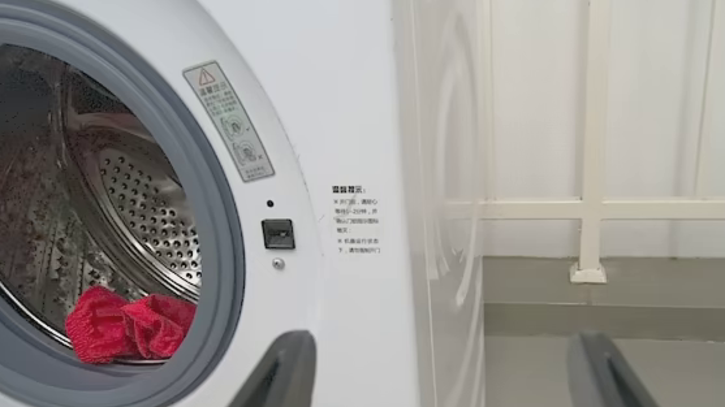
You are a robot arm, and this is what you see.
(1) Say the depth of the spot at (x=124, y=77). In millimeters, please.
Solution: I'd say 460 mm.
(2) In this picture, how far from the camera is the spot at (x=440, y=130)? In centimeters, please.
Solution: The spot at (x=440, y=130) sits about 53.6 cm away.
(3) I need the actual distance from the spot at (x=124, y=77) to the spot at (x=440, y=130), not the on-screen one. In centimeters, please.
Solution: It's about 23.7 cm.
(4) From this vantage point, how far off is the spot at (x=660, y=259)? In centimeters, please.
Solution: 143.1 cm or so.
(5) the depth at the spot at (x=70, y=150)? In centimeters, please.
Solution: Estimated at 92.2 cm.
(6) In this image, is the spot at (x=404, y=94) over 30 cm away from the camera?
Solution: Yes
